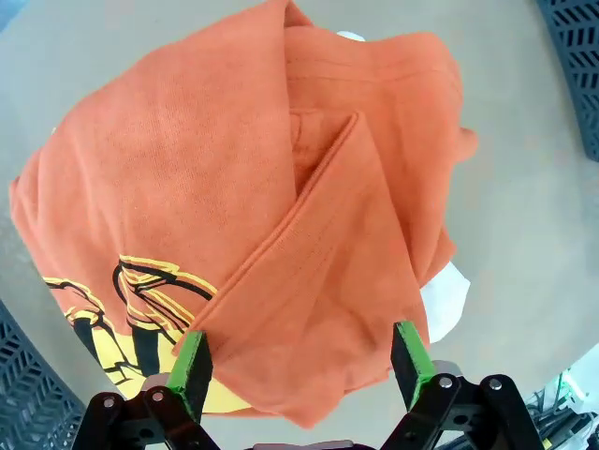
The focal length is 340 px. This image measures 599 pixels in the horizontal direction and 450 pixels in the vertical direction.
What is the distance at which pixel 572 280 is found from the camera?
0.847 feet

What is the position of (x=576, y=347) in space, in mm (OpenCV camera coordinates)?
(345, 150, 294)

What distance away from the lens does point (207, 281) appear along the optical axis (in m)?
0.13

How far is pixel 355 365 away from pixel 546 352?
30.1 cm

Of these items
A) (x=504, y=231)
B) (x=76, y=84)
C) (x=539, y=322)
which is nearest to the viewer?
(x=76, y=84)

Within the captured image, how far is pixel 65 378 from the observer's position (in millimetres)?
267

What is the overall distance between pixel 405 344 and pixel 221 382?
0.08m

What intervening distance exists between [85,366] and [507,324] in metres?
0.41

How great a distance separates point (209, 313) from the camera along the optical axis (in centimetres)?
13.0

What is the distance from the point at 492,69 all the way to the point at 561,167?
0.11 meters

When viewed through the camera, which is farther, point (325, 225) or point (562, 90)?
point (562, 90)

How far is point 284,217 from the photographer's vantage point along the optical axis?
0.12 meters

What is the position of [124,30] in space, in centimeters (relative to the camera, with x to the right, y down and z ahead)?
(-11.3, -12.8, 17.6)

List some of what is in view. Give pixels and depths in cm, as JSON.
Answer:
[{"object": "orange shirt", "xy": [234, 187], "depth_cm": 11.7}]

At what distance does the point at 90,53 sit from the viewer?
17.9 centimetres

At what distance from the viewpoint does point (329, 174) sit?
118mm

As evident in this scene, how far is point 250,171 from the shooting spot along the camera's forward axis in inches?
4.53

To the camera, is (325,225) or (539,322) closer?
(325,225)
